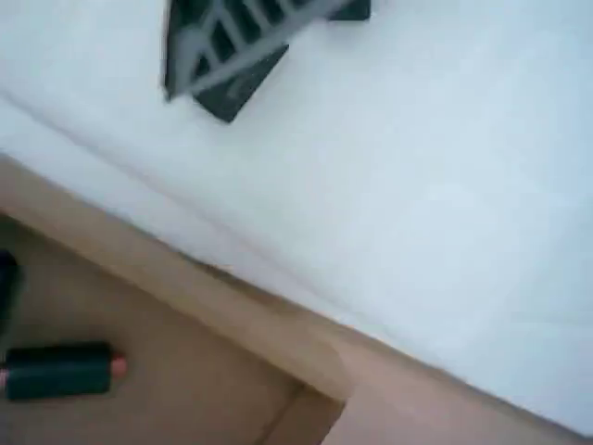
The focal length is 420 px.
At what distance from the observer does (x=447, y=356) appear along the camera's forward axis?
0.990ft

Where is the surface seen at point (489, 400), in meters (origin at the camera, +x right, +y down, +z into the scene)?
(0.138, 0.128, 0.294)

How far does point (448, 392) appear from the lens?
0.30 metres

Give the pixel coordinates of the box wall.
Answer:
(233, 314)

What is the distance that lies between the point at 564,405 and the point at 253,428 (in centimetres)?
21.4

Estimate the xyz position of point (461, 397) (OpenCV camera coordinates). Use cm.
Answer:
(11.9, 12.7, 29.6)

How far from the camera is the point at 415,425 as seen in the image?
292 millimetres

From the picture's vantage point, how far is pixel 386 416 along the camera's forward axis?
0.29m

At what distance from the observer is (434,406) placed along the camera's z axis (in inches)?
11.60

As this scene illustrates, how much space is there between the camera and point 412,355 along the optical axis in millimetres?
304

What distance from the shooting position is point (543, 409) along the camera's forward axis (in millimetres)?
289

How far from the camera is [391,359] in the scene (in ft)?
1.00

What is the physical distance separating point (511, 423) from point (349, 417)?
110 millimetres

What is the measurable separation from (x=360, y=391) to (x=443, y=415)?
0.189 ft

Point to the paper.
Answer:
(444,185)
